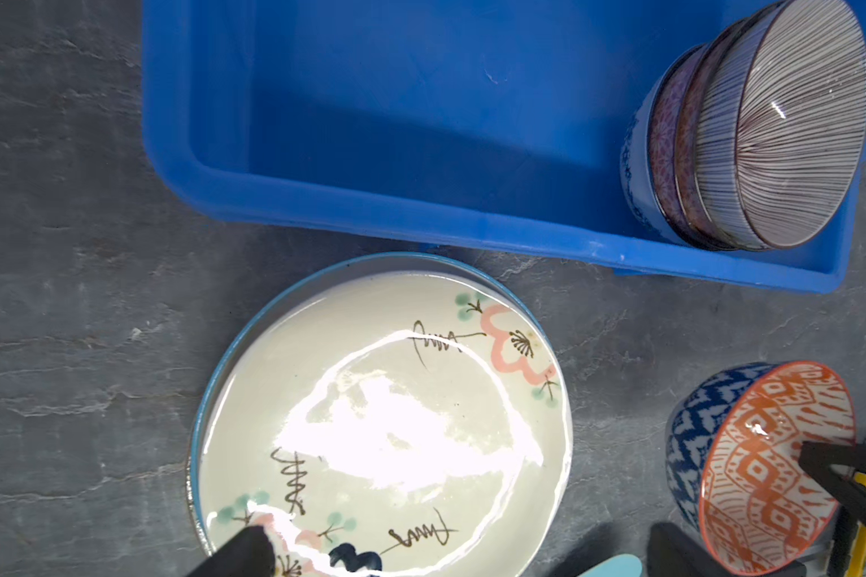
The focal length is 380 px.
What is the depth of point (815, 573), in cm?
45.8
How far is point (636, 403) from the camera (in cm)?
32.1
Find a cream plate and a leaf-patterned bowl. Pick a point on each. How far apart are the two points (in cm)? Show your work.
Cream plate: at (384, 420), depth ≈ 21.5 cm
Leaf-patterned bowl: at (757, 508), depth ≈ 24.6 cm
Difference across the image ≈ 24.2 cm
Depth difference = 24.6 - 21.5 = 3.1 cm
Total distance = √(difference across the image² + depth difference²) = √(24.2² + 3.1²) = 24.4 cm
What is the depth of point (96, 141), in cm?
17.9
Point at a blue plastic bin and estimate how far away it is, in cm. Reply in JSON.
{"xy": [415, 119], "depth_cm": 22.4}
